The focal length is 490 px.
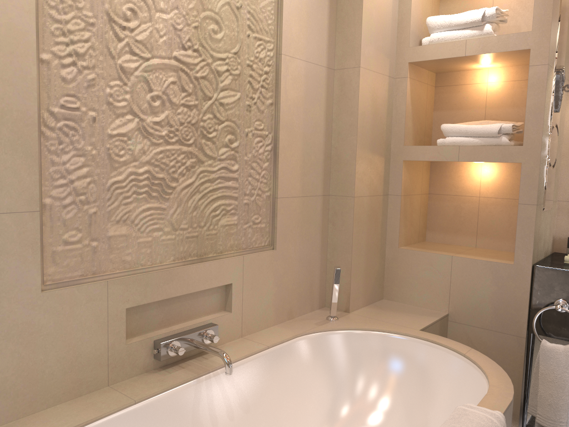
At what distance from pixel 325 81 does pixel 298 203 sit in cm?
63

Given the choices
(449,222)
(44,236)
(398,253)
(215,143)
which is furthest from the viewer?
(449,222)

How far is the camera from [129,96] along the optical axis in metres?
1.65

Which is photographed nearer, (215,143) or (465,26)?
(215,143)

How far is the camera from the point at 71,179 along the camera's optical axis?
4.95 feet

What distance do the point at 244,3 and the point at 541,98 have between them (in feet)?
4.60

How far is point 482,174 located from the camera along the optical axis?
2806 mm

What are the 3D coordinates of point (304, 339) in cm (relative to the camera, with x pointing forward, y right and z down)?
(221, 9, 57)

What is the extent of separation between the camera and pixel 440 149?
2566 millimetres

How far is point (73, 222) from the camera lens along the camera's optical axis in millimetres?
1531

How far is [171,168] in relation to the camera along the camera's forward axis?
1.81 meters

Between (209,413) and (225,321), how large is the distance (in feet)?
1.33

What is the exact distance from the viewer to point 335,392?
222cm

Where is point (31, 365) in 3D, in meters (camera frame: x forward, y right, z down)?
(1.44, -0.74, 0.44)

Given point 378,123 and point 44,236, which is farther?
point 378,123

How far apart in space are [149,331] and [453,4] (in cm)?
244

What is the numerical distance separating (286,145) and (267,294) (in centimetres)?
69

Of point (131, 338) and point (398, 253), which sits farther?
point (398, 253)

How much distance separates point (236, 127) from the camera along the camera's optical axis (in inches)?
80.7

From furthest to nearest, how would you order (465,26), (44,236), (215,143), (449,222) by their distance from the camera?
(449,222), (465,26), (215,143), (44,236)

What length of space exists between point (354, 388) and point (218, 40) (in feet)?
5.29

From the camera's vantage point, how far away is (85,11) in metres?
1.50

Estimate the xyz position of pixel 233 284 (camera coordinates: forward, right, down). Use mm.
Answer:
(2071, -216, 300)
